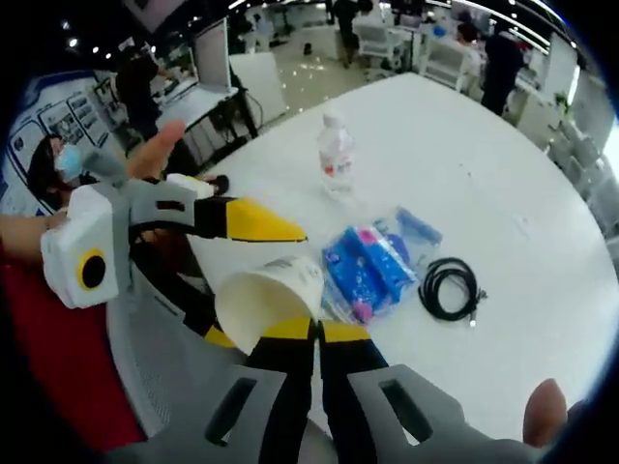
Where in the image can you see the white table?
[503,174]

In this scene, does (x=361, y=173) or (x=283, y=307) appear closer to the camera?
(x=283, y=307)

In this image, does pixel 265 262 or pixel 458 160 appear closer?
pixel 265 262

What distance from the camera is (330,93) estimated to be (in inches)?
91.09

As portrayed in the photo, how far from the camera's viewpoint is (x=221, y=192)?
44.1 cm

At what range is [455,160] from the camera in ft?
1.36

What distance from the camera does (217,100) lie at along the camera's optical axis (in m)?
0.47

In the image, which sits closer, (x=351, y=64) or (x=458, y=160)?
(x=458, y=160)

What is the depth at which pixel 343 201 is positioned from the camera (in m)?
0.39

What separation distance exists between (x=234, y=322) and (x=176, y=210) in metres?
0.08

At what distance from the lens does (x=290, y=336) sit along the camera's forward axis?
9.0cm

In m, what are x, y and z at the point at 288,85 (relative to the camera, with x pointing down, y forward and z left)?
(-2.247, 2.652, 0.396)

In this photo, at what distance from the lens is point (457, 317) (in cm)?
24.2

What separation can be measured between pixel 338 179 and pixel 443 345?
33.2cm

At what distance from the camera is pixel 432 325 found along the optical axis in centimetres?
25.6

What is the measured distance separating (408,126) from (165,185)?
60.4cm

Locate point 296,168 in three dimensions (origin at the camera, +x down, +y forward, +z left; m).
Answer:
(-0.136, 0.457, 0.040)

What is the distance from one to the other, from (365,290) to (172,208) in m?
0.25
